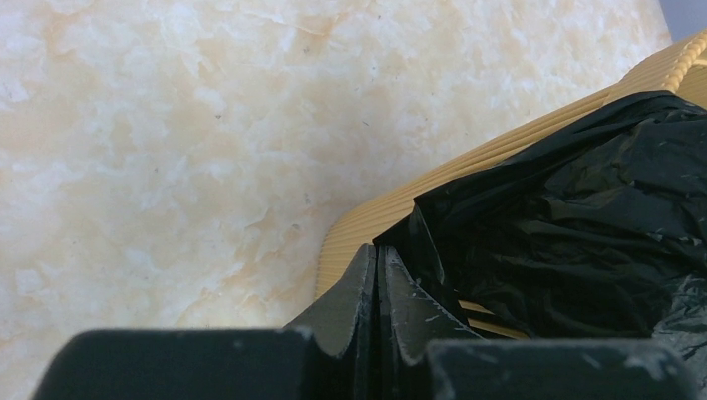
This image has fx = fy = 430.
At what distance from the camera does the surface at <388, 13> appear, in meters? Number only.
0.427

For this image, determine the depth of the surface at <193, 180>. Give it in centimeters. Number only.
34.2

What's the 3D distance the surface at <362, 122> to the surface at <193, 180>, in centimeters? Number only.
15.6

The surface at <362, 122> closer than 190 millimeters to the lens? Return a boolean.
false

